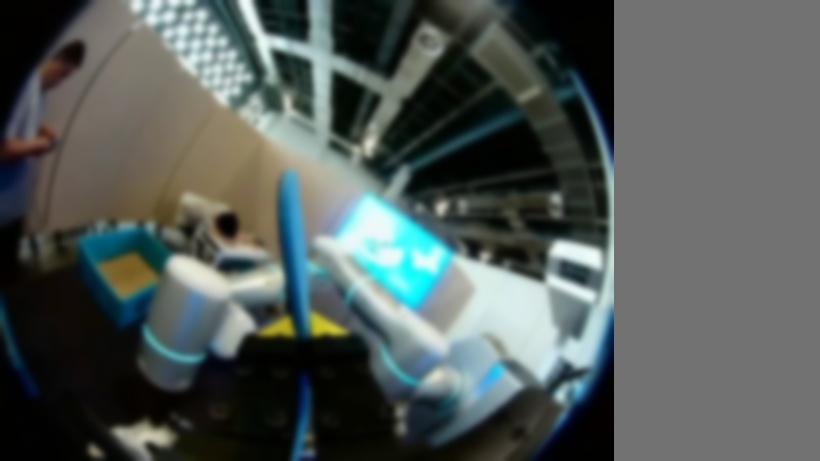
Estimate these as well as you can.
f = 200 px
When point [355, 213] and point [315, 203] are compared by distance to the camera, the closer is point [355, 213].
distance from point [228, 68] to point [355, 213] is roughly 7.15 metres
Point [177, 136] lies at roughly 1.72 metres from the camera.
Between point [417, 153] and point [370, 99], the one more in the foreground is point [370, 99].
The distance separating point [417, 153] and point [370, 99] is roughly 2.61 metres.
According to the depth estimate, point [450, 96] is 3.12 metres from the camera.
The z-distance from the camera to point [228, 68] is 4.93 metres.
